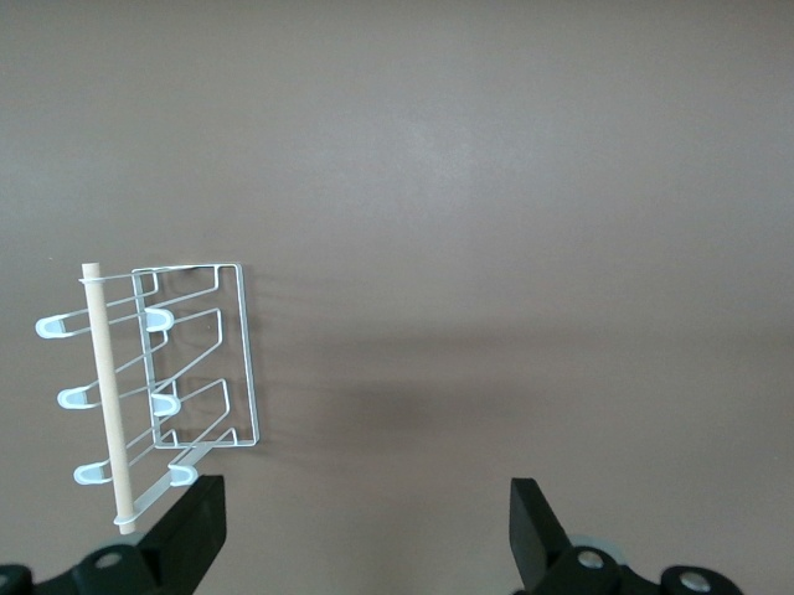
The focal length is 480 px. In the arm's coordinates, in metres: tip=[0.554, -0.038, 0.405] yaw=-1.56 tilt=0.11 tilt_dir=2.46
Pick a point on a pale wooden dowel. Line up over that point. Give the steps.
Pale wooden dowel: pixel (94, 291)
Spot straight below the gripper: (417, 295)
Gap right in the picture ≈ -0.271 m
Gap up in the picture ≈ 0.032 m
Picture right, in the arm's axes = (cos(yaw), sin(yaw)) = (cos(-1.56), sin(-1.56)) = (0.011, -1.000)
Picture up, in the arm's axes = (-sin(yaw), cos(yaw)) = (1.000, 0.011)
Move = gap right × picture right + gap up × picture up = -0.271 × (0.011, -1.000) + 0.032 × (1.000, 0.011) = (0.029, 0.271) m
Target = tip + move = (0.554, -0.038) + (0.029, 0.271) = (0.583, 0.233) m
Length of the move = √(0.029² + 0.271²) = 0.273 m
Already lined up (within 0.02 m)? 0.273 ≥ 0.02, so no
